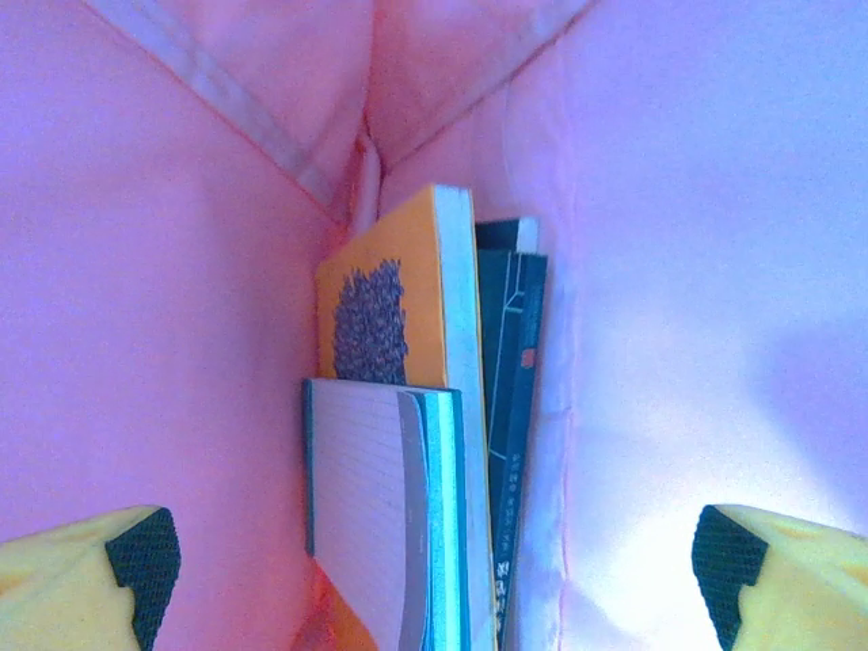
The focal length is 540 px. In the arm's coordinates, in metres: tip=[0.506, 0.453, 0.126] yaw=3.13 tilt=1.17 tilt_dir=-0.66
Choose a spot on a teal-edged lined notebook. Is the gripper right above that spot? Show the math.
Teal-edged lined notebook: pixel (381, 503)
Spot straight below the gripper: (719, 493)
Offset right in the image ≈ -0.104 m
Offset up in the image ≈ -0.014 m
Image right, in the arm's axes = (cos(yaw), sin(yaw)) = (cos(3.13), sin(3.13)) = (-1.000, 0.012)
Image up, in the arm's axes = (-sin(yaw), cos(yaw)) = (-0.012, -1.000)
Move = offset right × image right + offset up × image up = -0.104 × (-1.000, 0.012) + (-0.014) × (-0.012, -1.000) = (0.104, 0.013) m
New position = tip + move = (0.506, 0.453) + (0.104, 0.013) = (0.610, 0.466) m
Distance to move = √(0.104² + 0.013²) = 0.105 m
Lined up (within 0.02 m)? 0.105 ≥ 0.02, so no
